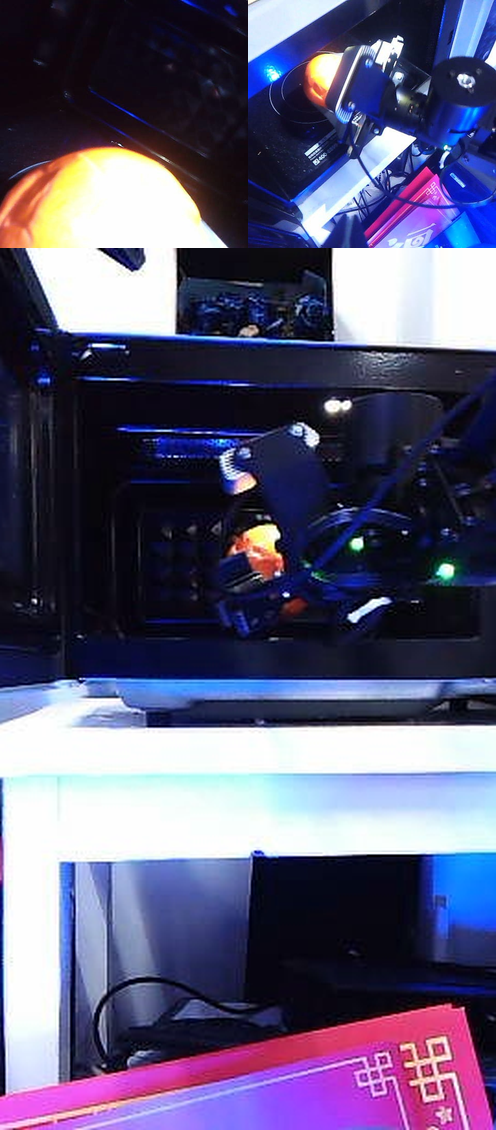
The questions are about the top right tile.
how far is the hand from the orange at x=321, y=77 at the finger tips The gap is 0.242 meters.
